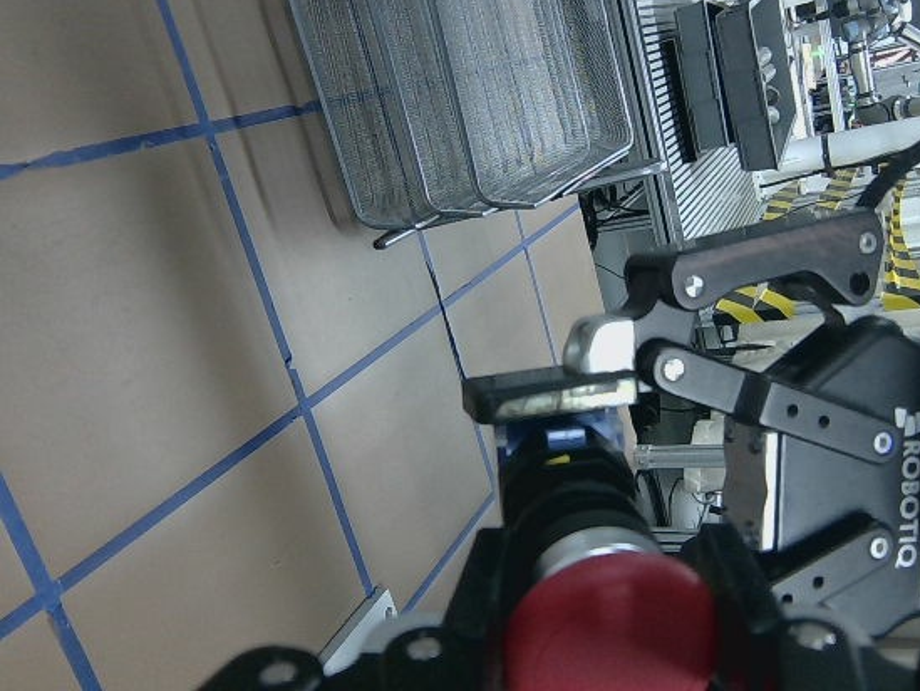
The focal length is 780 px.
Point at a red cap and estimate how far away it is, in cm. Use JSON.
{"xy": [620, 623], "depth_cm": 12.7}
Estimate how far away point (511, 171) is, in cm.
82.2
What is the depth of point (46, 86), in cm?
48.9
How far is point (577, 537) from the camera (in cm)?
13.8
